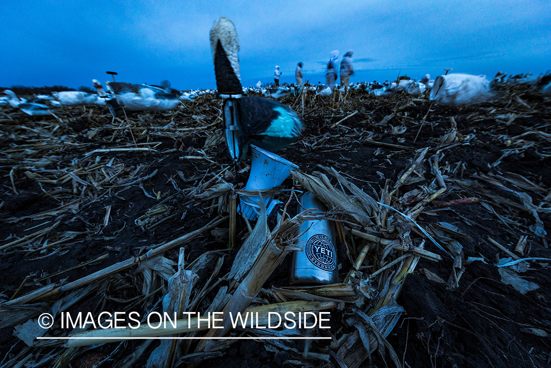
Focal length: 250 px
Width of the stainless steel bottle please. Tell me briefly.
The stainless steel bottle: about 10.7cm.

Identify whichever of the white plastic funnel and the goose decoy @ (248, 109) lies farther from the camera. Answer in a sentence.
The white plastic funnel is further.

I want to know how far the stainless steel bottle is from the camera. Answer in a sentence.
The camera is 62.9cm from the stainless steel bottle.

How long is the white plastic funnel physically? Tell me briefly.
Approximately 23.7cm.

